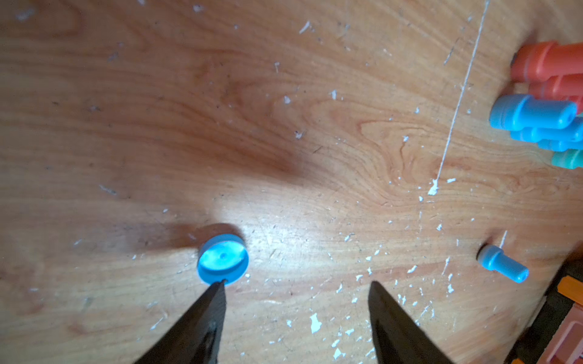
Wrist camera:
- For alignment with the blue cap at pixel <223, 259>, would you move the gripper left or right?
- Left
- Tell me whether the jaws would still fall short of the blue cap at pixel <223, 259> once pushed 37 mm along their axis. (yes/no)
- No
